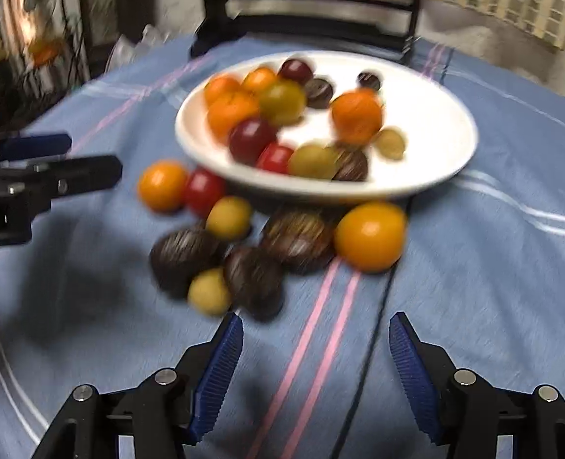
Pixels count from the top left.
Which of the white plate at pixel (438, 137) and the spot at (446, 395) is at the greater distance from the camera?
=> the white plate at pixel (438, 137)
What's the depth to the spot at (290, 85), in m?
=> around 0.241m
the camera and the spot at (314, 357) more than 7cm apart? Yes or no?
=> yes
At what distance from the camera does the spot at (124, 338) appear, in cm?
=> around 14.2cm
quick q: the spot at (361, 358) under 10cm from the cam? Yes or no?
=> no
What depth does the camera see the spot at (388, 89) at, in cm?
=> around 28.9cm
